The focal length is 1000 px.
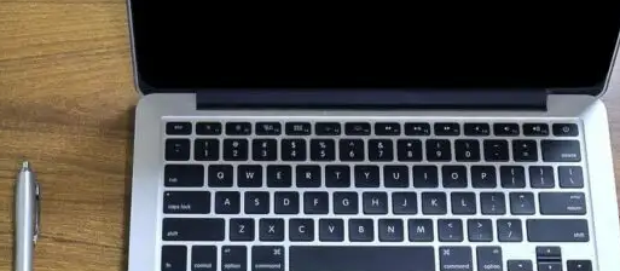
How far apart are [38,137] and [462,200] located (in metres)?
0.29

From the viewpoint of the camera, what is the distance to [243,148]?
2.19 feet

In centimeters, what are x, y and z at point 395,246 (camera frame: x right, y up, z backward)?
(5, -7, -64)

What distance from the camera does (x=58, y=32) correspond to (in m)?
0.73

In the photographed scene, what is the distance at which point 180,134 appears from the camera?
2.20 ft

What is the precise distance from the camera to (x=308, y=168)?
26.1 inches

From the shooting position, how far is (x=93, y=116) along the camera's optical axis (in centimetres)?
69

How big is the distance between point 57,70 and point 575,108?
36 centimetres

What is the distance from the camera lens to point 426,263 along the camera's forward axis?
64 cm

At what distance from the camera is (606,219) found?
2.16ft

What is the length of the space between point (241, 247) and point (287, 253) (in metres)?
0.03

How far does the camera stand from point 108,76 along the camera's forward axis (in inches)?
28.0

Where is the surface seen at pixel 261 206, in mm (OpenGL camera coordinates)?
(-32, -46, -650)

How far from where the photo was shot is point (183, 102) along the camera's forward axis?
0.68 m

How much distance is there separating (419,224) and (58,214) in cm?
24

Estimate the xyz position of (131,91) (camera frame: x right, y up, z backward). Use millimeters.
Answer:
(-127, 31, -704)

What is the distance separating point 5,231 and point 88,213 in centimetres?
5

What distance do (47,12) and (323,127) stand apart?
229 millimetres
